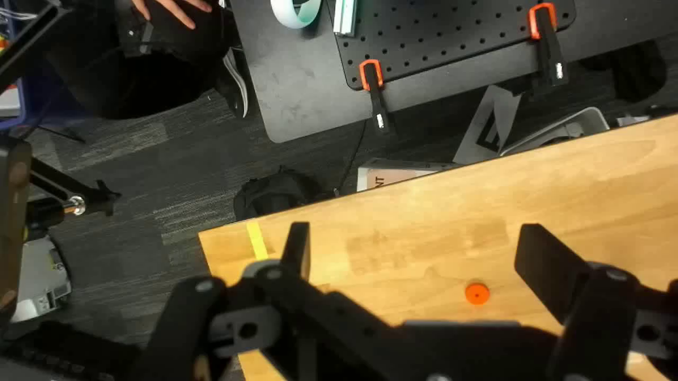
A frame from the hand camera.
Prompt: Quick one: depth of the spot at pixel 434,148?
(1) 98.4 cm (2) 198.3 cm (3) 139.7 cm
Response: (3) 139.7 cm

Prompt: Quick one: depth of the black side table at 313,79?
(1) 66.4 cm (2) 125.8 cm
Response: (1) 66.4 cm

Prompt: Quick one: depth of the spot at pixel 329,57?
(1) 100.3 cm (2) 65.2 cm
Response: (2) 65.2 cm

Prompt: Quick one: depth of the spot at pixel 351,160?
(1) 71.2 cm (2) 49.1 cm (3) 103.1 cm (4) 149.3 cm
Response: (4) 149.3 cm

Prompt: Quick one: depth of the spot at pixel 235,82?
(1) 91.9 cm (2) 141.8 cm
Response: (2) 141.8 cm

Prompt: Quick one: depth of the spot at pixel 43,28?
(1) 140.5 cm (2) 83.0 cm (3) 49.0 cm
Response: (3) 49.0 cm

